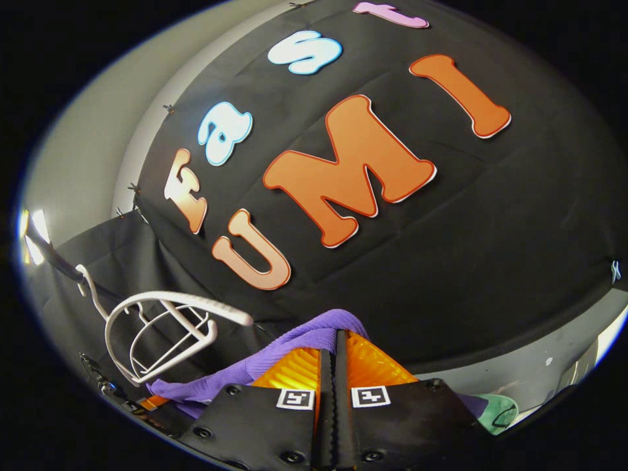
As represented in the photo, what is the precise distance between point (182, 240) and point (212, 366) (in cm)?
79.3

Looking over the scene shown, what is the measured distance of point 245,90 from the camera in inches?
19.70

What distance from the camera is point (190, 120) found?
593 millimetres

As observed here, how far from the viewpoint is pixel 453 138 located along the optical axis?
14.71 inches

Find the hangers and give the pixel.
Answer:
(170, 333)

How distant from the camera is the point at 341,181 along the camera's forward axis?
0.50 metres

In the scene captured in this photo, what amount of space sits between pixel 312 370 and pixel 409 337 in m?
0.80

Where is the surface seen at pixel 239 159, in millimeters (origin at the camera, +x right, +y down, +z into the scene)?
(-233, -263, 580)

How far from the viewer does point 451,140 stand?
0.38m

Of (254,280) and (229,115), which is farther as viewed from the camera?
(254,280)

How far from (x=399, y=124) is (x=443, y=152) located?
132 mm

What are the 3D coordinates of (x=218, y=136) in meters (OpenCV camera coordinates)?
(-0.327, -0.380, 0.586)

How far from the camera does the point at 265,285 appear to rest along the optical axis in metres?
0.73

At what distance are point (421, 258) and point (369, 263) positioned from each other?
154mm

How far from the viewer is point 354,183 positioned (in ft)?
1.63

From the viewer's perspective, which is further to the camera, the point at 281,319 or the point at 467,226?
the point at 281,319

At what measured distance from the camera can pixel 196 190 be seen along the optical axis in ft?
2.24

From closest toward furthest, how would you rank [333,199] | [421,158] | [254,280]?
[421,158] < [333,199] < [254,280]

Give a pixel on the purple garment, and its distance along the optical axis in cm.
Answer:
(314,337), 11.8 cm
